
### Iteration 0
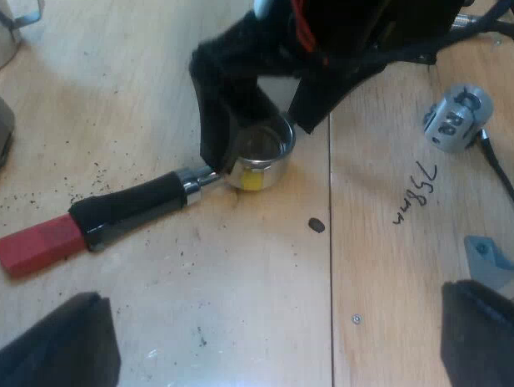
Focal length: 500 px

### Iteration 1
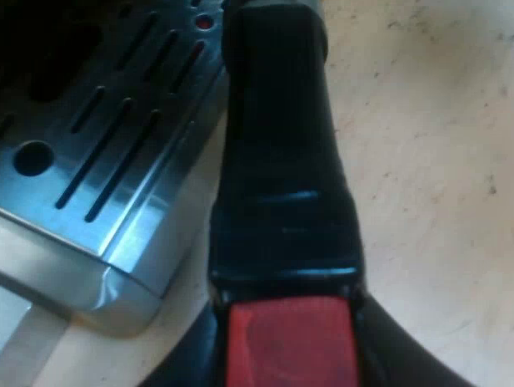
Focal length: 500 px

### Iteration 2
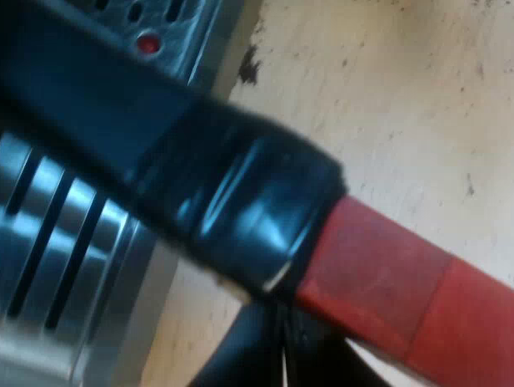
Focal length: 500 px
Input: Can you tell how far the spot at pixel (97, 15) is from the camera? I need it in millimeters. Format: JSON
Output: {"estimate_mm": 233}
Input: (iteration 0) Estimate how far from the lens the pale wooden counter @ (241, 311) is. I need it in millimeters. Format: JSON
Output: {"estimate_mm": 325}
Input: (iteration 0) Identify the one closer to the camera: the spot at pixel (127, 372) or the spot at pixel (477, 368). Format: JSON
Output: {"estimate": "spot at pixel (477, 368)"}
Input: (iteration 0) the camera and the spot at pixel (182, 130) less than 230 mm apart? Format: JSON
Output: {"estimate": false}
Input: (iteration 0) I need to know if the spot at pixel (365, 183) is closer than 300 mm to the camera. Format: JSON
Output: {"estimate": false}
